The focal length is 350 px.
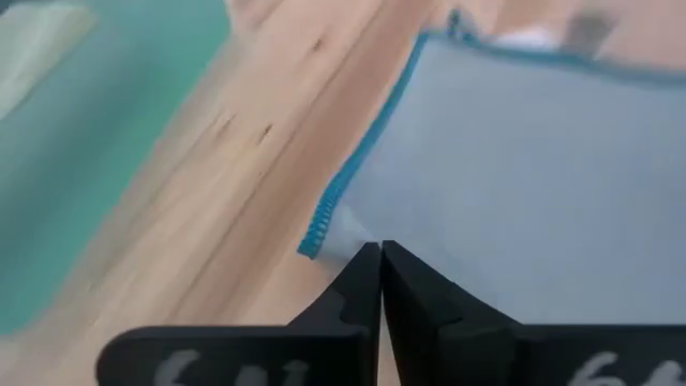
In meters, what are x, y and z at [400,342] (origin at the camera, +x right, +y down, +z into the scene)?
(0.013, 0.035, 0.082)

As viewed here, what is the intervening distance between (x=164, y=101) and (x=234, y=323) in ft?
0.49

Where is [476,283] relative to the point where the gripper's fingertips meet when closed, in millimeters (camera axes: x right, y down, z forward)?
(43, 17, 32)

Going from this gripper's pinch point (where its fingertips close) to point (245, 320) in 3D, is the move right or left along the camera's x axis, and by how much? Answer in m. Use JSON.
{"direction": "left", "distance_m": 0.053}

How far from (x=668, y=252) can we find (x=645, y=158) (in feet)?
0.15

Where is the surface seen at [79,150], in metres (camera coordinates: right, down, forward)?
(-0.143, -0.025, 0.184)

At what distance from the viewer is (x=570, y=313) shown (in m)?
0.13

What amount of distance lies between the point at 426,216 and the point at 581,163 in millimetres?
77

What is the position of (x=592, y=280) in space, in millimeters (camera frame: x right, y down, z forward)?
(97, 33, 136)

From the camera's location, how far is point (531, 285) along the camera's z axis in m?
0.14

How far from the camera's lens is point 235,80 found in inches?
8.84

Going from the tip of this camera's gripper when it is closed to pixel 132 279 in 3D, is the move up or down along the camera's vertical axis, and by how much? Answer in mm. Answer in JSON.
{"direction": "down", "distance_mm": 21}

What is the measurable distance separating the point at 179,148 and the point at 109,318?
0.10 meters

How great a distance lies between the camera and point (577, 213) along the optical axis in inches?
5.89

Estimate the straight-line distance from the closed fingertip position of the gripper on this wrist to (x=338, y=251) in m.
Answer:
0.05

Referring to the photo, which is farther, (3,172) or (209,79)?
(209,79)

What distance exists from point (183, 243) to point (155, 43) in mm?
133

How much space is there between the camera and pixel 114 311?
0.520 ft

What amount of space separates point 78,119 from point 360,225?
0.16 meters

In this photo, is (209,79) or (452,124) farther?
(209,79)

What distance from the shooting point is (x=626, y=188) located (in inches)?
5.99

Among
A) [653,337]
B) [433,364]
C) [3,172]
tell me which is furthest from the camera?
[3,172]

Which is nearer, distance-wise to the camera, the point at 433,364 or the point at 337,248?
the point at 433,364

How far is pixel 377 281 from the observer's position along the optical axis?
77 millimetres

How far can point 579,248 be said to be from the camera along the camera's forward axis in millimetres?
143

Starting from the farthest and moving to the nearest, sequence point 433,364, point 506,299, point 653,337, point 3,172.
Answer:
point 3,172 → point 506,299 → point 433,364 → point 653,337

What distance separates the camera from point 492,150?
0.562ft
